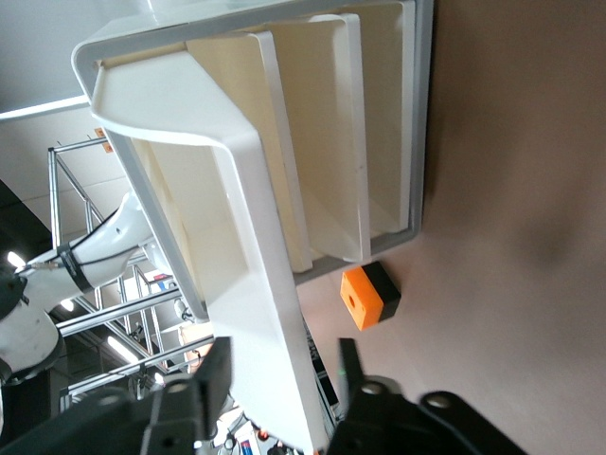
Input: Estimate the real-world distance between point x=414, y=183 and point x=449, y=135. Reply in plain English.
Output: The distance is about 7.5 cm.
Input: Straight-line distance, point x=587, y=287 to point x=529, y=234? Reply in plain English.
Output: It comes to 5.7 cm.
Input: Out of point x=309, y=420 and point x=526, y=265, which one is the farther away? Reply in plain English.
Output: My answer is point x=526, y=265.
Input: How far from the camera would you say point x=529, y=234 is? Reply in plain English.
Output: Around 30.4 cm.
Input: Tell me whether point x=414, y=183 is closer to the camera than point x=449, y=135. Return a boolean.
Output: False
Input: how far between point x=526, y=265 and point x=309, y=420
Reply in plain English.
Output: My estimate is 22.7 cm.
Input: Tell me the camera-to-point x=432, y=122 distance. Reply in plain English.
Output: Somewhere near 37.5 cm.
